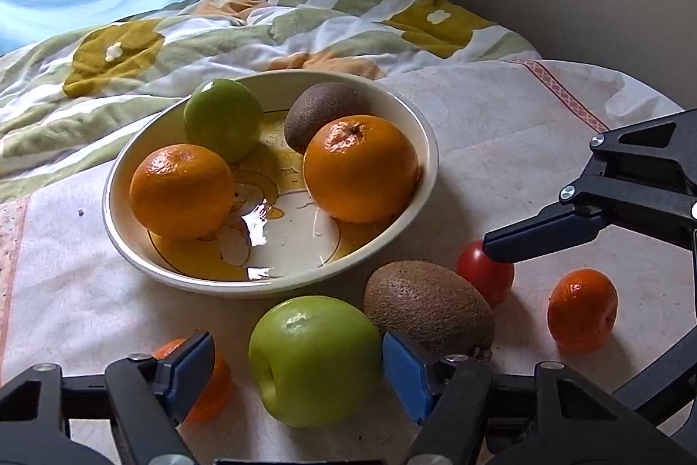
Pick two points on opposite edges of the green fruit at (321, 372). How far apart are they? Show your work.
Real size ≈ 5.1 cm
Edges: (297, 297), (338, 421)
Size in the image = √((338 − 297)² + (421 − 297)²) = 131 px
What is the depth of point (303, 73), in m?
0.310
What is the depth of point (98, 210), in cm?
28.9
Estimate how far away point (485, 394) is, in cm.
9.0
